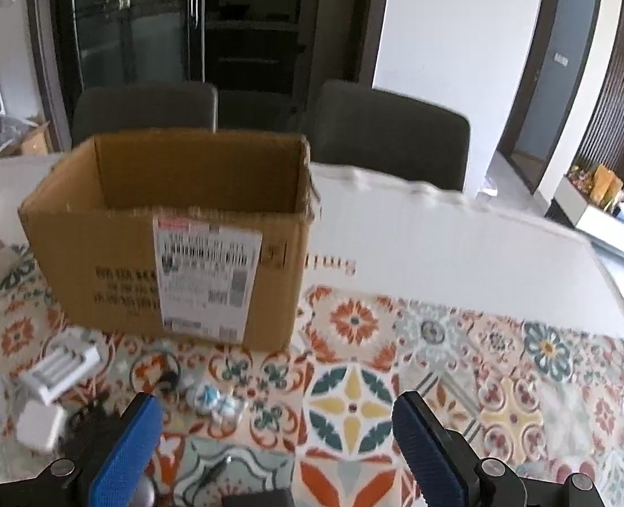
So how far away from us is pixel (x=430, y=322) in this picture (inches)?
14.8

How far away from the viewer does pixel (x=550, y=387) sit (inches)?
12.8

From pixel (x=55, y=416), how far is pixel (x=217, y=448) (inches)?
5.6

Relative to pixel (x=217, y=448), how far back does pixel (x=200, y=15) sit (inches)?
36.0

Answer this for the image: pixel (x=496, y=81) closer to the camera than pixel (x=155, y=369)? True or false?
false

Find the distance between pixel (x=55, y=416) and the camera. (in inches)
8.0

